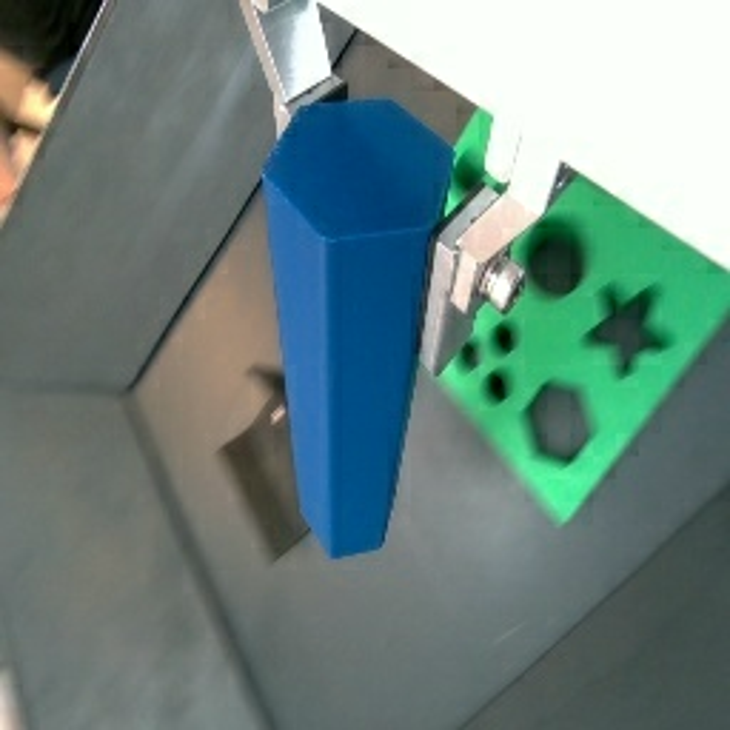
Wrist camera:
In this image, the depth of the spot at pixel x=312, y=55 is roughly 0.131 m.
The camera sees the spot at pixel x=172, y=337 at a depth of 0.612 m.
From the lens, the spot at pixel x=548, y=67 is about 0.066 m away.
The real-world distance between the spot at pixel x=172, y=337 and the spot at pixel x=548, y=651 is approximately 0.526 m.
